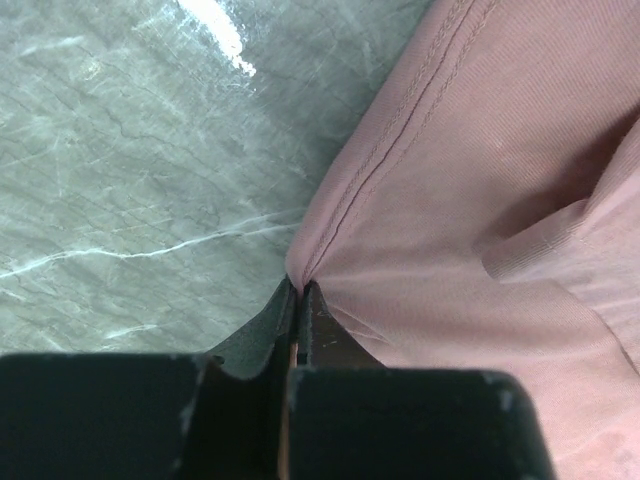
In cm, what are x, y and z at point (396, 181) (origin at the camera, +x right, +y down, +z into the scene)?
(2.4, -1.9, 12.0)

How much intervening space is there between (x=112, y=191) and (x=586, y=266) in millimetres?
154

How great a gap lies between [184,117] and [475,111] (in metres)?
0.082

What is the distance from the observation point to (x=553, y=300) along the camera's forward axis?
14.8 centimetres

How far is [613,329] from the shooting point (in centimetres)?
15.5

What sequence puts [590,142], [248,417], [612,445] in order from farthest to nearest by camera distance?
[612,445], [590,142], [248,417]

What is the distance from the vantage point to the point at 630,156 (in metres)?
0.095

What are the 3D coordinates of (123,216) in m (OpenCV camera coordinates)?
(-0.067, -0.009, 0.135)

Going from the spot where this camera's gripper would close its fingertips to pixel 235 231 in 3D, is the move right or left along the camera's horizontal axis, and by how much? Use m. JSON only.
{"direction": "left", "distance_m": 0.023}

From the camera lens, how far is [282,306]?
0.111 m

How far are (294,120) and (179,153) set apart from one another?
0.122 ft

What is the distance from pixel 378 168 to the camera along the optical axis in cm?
11.6

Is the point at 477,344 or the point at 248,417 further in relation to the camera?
the point at 477,344

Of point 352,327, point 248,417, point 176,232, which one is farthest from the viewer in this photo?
point 352,327

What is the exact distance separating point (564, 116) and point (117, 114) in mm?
126

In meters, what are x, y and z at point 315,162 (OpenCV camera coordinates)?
(-0.001, -0.024, 0.120)

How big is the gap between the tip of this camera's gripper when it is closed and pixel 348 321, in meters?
0.025

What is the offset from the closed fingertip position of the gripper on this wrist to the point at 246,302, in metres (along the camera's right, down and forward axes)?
(-0.023, 0.007, 0.009)

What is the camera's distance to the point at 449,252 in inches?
5.35

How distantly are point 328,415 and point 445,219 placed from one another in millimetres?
108

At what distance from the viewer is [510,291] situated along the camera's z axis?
0.482 ft

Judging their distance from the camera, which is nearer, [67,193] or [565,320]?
[67,193]

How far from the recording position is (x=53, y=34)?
0.330ft

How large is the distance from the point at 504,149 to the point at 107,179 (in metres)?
0.123

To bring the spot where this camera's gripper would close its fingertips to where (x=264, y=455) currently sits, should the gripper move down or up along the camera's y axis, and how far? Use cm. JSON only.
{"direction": "down", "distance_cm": 1.9}

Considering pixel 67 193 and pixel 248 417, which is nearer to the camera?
pixel 248 417

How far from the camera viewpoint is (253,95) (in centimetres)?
10.8
